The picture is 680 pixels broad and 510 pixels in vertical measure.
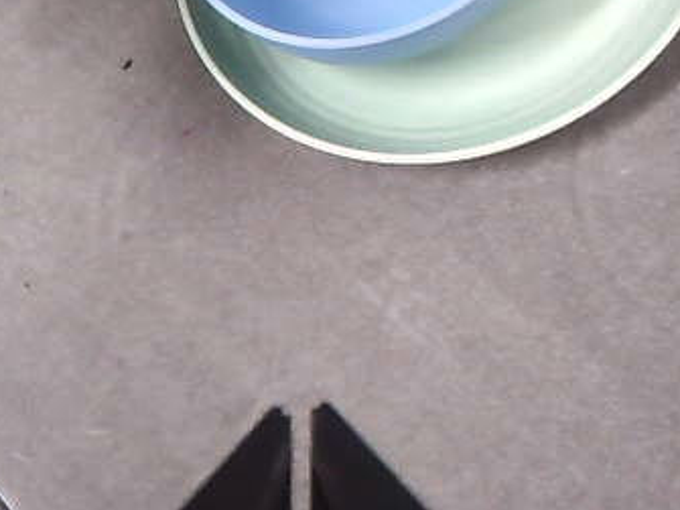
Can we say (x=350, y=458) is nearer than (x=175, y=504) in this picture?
Yes

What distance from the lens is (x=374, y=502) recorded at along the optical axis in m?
0.095

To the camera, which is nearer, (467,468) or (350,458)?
(350,458)

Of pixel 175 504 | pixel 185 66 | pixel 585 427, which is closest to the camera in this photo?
pixel 585 427

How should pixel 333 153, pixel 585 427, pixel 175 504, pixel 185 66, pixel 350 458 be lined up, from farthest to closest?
pixel 185 66 → pixel 333 153 → pixel 175 504 → pixel 585 427 → pixel 350 458

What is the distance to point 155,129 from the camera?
35.8cm

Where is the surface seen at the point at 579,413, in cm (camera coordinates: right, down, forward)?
(7.6, 5.0, 29.7)

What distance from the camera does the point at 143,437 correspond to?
0.326 m

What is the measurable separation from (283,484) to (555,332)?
21.6cm

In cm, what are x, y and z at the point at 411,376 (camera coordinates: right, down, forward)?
(2.4, 4.1, 31.1)

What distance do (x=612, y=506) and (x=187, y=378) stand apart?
146 mm

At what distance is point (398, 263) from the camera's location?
1.058ft

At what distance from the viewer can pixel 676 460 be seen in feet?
0.943

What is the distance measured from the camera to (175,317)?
1.099 feet

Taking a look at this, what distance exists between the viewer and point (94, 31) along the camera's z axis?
375 millimetres

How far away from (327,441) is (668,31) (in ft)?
0.792

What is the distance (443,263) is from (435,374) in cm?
3.9

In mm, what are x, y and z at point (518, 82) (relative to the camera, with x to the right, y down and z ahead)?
(63, -61, 322)

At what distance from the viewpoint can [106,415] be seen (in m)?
0.331

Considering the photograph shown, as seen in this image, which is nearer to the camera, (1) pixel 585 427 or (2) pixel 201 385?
(1) pixel 585 427

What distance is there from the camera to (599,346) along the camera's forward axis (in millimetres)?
300

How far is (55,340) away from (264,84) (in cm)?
12.5

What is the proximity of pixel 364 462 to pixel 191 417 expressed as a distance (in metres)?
0.229
